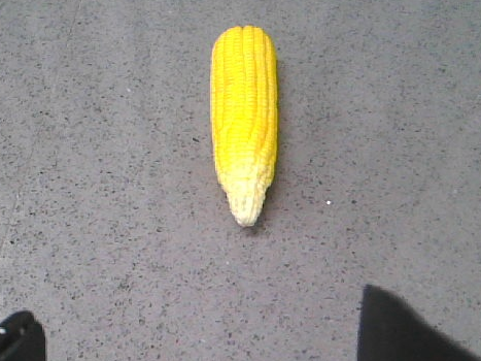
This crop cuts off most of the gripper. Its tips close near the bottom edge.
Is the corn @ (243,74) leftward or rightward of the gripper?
Right for the corn @ (243,74).
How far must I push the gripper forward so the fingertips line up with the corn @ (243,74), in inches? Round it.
The corn @ (243,74) is 11 inches ahead.
